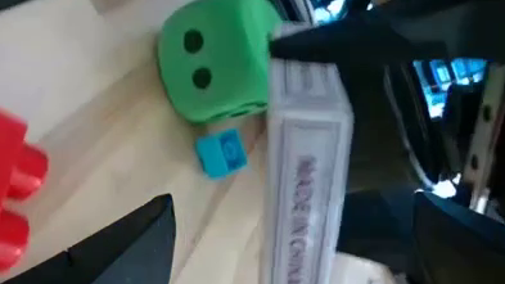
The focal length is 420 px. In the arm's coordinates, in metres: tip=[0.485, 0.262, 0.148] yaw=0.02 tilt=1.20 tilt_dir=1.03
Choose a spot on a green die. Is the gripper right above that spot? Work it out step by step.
Green die: at (213, 57)
Where the gripper would land: (307, 217)
Gap right in the image ≈ 0.061 m (measured parallel to the ground, though from here the point appears left of the landing spot)
Gap up in the image ≈ 0.162 m
Image right, in the arm's axes = (cos(yaw), sin(yaw)) = (cos(0.02), sin(0.02)) = (1.000, 0.020)
Image up, in the arm's axes = (-sin(yaw), cos(yaw)) = (-0.020, 1.000)
Move = gap right · image right + gap up · image up = 0.061 · (1.000, 0.020) + 0.162 · (-0.020, 1.000) = (0.058, 0.163) m
New position = tip + move = (0.485, 0.262) + (0.058, 0.163) = (0.543, 0.425) m
Length of the move = √(0.058² + 0.163²) = 0.173 m
Lined up (within 0.02 m)? 0.173 ≥ 0.02, so no
